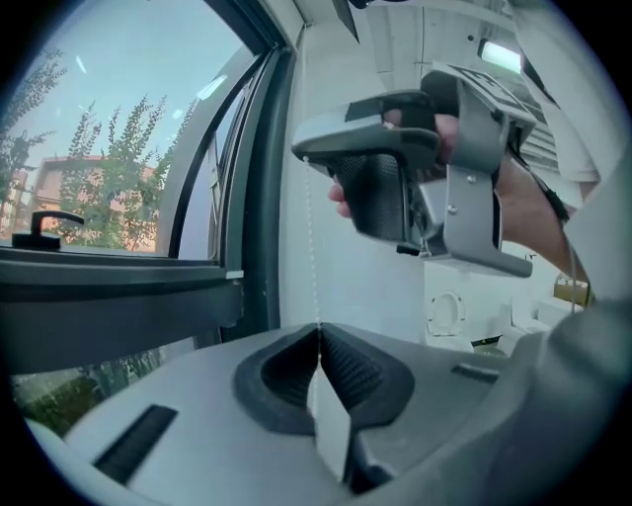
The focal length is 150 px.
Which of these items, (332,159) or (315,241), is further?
(315,241)

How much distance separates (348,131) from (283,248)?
0.20 meters

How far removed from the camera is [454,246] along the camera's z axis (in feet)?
0.23

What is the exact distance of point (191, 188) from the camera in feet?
0.93

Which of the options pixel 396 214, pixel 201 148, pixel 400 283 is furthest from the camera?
pixel 201 148

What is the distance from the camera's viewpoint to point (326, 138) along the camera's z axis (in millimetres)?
102

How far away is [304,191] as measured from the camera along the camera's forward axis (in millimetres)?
249

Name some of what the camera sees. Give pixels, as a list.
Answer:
- bead chain [312,258]

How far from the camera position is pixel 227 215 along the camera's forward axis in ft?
0.65

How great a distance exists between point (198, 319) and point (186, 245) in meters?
0.24

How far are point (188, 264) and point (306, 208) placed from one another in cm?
19.4

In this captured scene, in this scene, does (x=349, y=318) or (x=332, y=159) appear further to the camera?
(x=349, y=318)

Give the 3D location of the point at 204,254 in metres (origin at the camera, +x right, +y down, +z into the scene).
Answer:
(-0.241, 0.006, 0.277)

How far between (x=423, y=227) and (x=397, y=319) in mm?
155

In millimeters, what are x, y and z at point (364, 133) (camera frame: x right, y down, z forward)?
(36, -88, 91)

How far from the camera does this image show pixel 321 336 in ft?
0.27

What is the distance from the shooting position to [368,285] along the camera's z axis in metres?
0.21

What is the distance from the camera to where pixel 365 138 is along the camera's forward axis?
9.5 cm
